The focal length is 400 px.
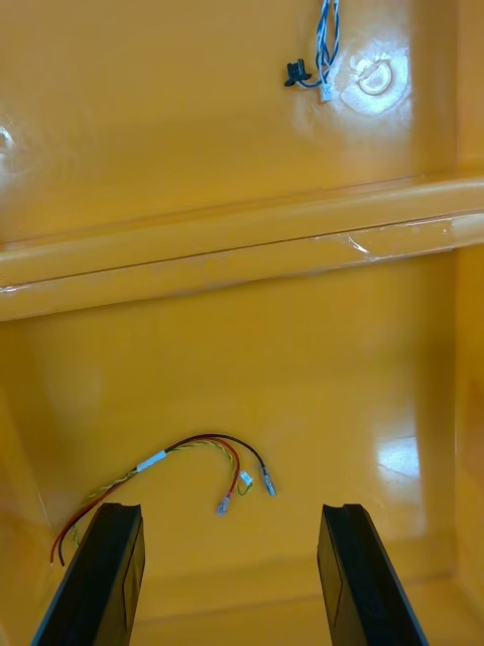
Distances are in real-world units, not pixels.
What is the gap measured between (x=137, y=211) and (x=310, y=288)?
114mm

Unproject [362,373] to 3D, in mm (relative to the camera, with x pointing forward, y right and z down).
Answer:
(267, 87, 34)

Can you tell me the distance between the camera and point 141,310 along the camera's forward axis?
249 mm

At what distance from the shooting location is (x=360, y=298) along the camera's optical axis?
253mm

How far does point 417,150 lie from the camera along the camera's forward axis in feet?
0.76

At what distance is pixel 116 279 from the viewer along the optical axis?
0.602 ft

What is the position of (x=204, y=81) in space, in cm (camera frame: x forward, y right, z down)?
(21.8, -1.6, -13.3)

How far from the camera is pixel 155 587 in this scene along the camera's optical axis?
0.30m

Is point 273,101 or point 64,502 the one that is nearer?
point 273,101

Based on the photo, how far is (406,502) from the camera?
29.6cm

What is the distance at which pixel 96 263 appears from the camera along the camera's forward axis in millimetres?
181

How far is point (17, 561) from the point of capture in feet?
0.81

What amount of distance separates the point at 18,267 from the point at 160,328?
94 millimetres

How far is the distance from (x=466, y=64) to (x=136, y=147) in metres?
0.19

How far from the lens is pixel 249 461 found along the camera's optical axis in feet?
0.92

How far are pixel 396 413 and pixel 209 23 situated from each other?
265 millimetres

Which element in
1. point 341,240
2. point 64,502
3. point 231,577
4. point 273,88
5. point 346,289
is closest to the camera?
point 341,240

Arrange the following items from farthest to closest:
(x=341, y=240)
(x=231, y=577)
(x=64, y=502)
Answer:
(x=231, y=577)
(x=64, y=502)
(x=341, y=240)

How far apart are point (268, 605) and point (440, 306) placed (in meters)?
0.26

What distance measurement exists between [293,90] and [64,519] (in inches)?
12.64

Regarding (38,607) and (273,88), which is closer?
(273,88)

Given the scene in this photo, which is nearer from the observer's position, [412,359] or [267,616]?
[412,359]

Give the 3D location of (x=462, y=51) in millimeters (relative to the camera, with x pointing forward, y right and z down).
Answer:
(219, 127, -150)
